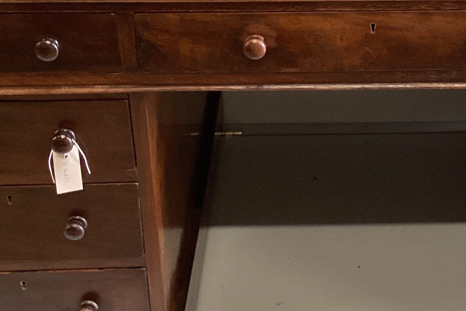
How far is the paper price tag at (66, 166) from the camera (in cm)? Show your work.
Opposite edges: (73, 144), (81, 189)
Physical span ≈ 6.7 cm
Apparent span = √((81 - 73)² + (189 - 144)²) = 46 px
Focal length ≈ 1010 px
Depth = focal length · physical span / apparent span = 1010 · 6.7 / 46 = 147.1 cm
